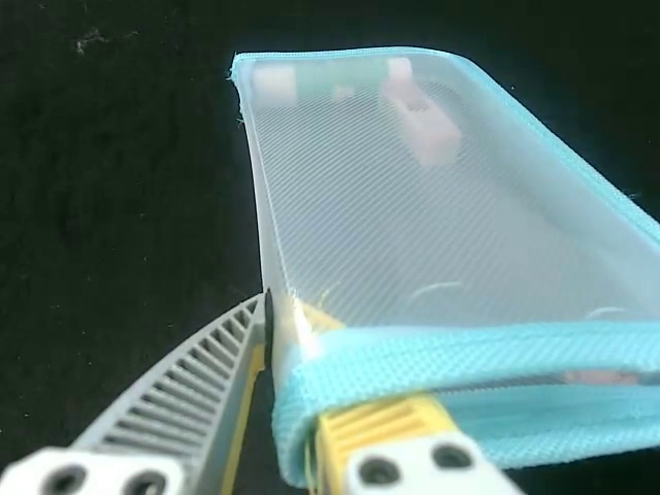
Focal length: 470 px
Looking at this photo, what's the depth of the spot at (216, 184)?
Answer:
25.6 cm
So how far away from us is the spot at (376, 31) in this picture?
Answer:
28.0 cm
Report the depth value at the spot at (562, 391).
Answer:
11.2 cm
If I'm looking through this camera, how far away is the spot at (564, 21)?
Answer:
27.8 cm
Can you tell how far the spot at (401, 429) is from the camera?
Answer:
8.0 cm
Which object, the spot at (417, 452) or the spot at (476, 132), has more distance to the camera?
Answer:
the spot at (476, 132)
